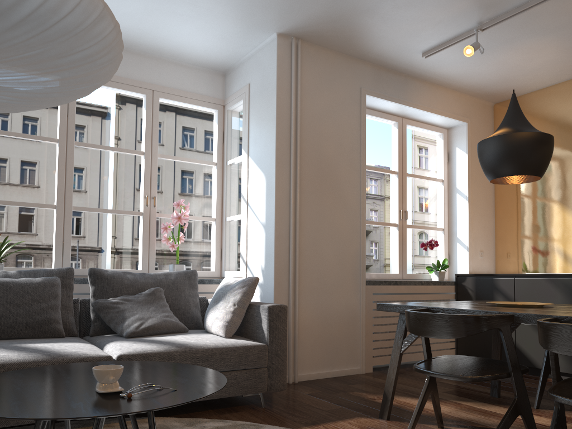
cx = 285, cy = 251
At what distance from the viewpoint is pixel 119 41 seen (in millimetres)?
1654

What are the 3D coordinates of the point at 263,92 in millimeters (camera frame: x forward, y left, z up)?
(4131, 189, 1331)

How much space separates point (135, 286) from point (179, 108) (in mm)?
53491

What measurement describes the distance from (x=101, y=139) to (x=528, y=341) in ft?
184

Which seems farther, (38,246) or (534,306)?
(38,246)

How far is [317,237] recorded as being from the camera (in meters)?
4.11

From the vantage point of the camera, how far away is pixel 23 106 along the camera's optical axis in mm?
1906

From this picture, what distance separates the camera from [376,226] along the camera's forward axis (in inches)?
2325

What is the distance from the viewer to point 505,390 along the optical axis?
3.72 metres

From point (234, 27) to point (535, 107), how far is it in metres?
3.24

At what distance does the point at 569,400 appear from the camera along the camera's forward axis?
5.95ft

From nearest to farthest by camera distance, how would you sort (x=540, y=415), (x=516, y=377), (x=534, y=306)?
(x=516, y=377) < (x=534, y=306) < (x=540, y=415)

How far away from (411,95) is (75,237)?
54.0 meters

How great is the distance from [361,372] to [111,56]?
11.1ft

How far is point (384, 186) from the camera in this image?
59.7 metres

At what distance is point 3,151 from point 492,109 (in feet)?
186

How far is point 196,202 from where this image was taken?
176 ft

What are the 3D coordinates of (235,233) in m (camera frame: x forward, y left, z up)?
(30.35, 3.11, 1.13)

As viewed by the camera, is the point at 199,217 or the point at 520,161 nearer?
the point at 520,161

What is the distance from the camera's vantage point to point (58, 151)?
3933mm

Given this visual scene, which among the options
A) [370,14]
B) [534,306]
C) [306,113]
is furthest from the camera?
[306,113]

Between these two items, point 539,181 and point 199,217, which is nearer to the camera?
point 199,217

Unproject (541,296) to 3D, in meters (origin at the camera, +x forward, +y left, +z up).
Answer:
(4.25, -2.20, -0.38)
